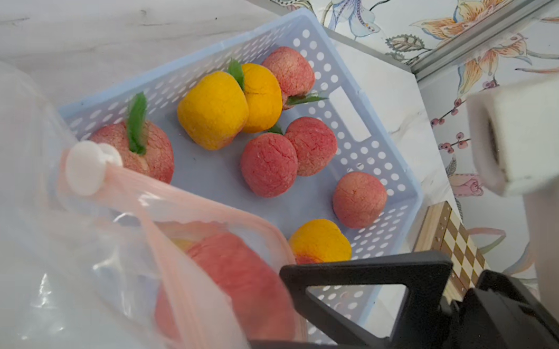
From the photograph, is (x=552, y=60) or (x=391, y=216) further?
(x=552, y=60)

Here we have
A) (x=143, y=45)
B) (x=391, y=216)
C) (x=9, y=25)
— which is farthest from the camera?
(x=391, y=216)

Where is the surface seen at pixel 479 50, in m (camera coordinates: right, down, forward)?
(0.388, -0.227, 0.784)

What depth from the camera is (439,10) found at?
71.7cm

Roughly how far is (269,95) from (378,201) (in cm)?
17.5

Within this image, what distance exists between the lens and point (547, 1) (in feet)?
2.317

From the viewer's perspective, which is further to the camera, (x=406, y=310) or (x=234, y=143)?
(x=234, y=143)

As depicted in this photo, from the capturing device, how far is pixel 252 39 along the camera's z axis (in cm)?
33.4

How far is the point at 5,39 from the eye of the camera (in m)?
0.259

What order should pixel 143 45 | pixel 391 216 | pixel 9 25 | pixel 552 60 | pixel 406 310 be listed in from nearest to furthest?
pixel 406 310 → pixel 9 25 → pixel 143 45 → pixel 391 216 → pixel 552 60

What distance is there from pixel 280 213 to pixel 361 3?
0.431m

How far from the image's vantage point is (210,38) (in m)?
0.418

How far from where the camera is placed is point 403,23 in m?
0.727

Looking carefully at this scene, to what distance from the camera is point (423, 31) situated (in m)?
0.757

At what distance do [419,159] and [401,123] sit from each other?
0.069 m

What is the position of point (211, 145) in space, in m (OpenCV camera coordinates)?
(-0.064, -0.024, 0.322)

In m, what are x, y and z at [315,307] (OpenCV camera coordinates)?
(0.016, 0.058, 0.167)

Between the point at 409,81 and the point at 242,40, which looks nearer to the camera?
the point at 242,40

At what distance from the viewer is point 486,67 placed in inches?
30.41

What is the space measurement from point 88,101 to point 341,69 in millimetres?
291

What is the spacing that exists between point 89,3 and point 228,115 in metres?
0.172

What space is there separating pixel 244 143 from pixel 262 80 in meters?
0.064

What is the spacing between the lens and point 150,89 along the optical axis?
0.827ft
